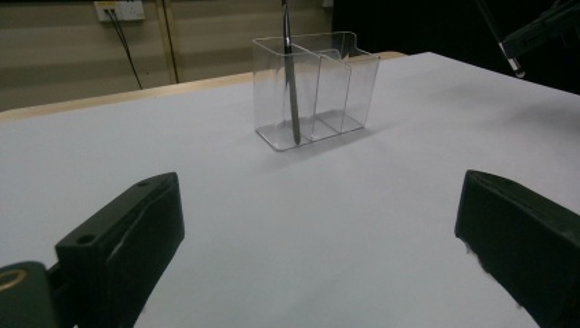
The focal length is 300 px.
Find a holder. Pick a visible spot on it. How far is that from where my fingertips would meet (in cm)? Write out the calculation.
Where the fingertips would meet: at (315, 183), depth ≈ 11.4 cm
Holder: at (335, 67), depth ≈ 28.9 cm
Forward = object depth - fingertip depth = 28.9 - 11.4 = 17.5 cm
Right of the fingertips ≈ 3.5 cm
Down from the fingertips ≈ -10.2 cm
Distance = sqrt(forward^2 + right^2 + down^2) = sqrt(17.5^2 + 3.5^2 + (-10.2)^2) = 20.6 cm
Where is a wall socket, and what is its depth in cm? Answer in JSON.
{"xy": [133, 14], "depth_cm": 120.6}
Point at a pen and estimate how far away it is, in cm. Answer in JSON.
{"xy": [289, 60], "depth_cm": 25.8}
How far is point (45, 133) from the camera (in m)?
0.324
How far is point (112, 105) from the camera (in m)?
0.383
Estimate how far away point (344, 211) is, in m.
0.245
